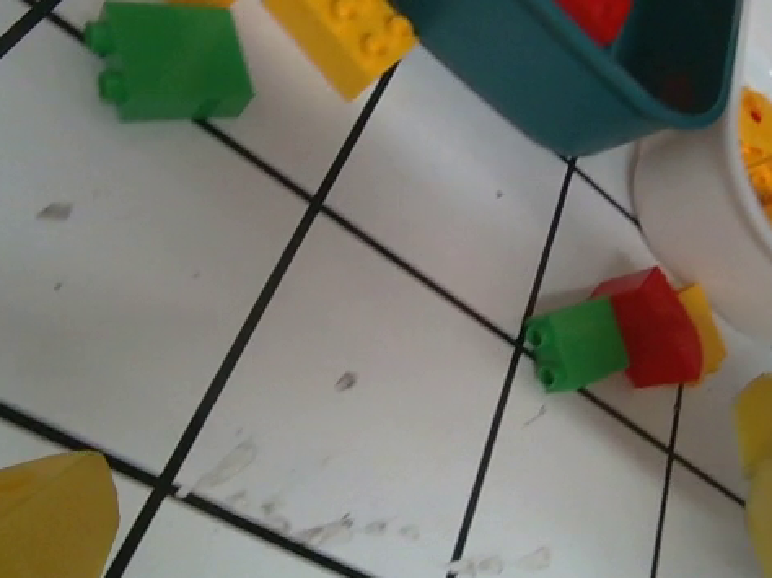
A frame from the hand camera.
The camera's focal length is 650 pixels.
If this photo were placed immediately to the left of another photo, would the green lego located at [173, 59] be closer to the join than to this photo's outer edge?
No
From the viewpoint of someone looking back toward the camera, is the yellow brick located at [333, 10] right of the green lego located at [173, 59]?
No
